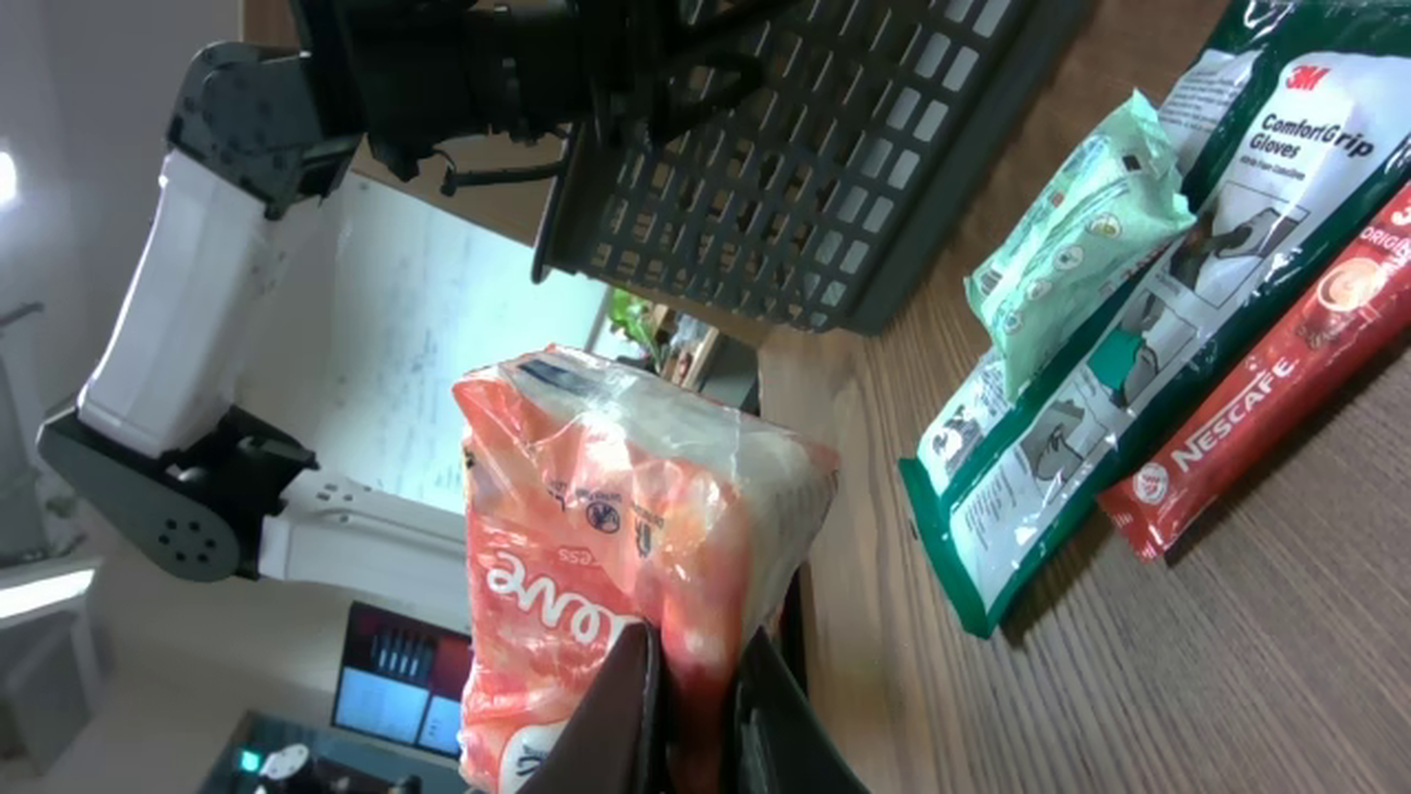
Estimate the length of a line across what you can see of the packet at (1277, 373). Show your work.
Physical span: about 2.5 cm
Endpoints: (1255, 351), (1313, 408)
Apparent span = sqrt((1313 - 1255)^2 + (408 - 351)^2) = 81 px
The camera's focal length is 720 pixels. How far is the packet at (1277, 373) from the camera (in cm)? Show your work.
Depth = focal length * physical span / apparent span = 720 * 2.5 / 81 = 22.2 cm
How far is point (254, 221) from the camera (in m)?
0.344
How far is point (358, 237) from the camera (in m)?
2.690
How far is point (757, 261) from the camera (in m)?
0.546
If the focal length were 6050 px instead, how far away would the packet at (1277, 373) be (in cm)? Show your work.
Depth = focal length * physical span / apparent span = 6050 * 2.5 / 81 = 186.7 cm
